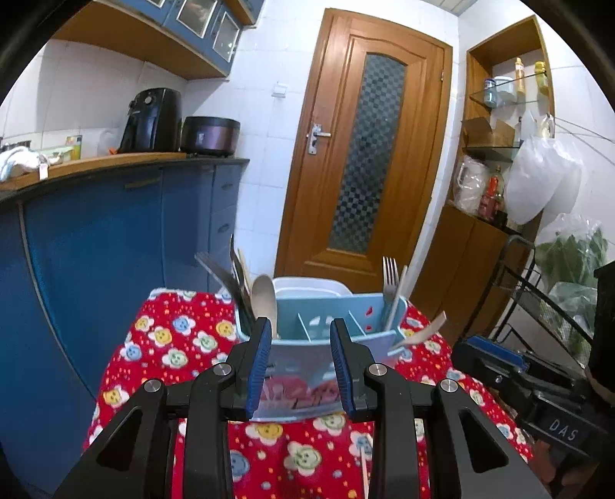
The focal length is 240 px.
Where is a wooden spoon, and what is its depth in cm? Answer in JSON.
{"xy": [264, 298], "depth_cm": 21.3}
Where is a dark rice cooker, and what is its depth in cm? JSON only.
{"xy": [210, 134], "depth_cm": 95.7}
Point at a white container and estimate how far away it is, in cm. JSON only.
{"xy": [311, 286], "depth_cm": 39.1}
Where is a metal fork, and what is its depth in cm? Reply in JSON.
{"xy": [390, 284], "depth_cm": 27.1}
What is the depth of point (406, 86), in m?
1.015
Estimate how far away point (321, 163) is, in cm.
125.3
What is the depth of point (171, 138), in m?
0.754
